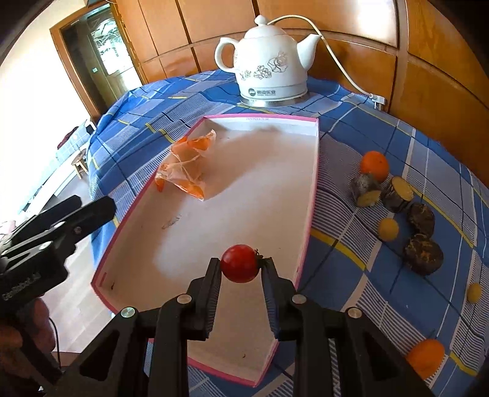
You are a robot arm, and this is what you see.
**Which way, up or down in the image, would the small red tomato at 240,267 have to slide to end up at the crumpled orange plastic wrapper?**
up

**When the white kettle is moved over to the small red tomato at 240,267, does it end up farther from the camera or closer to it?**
closer

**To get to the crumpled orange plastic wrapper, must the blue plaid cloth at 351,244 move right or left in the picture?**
left

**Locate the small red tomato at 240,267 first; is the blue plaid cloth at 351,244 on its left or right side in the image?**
right

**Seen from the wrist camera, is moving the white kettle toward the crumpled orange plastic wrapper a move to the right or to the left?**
left

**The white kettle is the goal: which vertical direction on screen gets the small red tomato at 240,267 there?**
up

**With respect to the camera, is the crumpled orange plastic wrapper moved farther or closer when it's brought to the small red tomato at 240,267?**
closer

